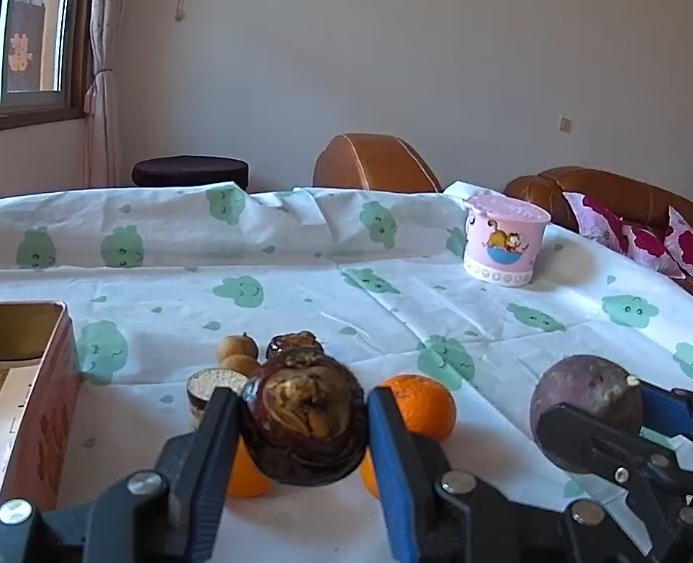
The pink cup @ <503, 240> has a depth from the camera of 0.458 metres.
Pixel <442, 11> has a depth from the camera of 2.258 metres.
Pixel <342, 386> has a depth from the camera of 0.118 metres.
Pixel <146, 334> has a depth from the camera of 0.280 metres.
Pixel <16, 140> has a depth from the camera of 1.379 metres.
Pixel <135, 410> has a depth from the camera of 0.214 metres.
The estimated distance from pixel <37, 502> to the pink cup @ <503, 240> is 0.461 metres.
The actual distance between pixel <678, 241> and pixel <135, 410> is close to 3.226 metres.
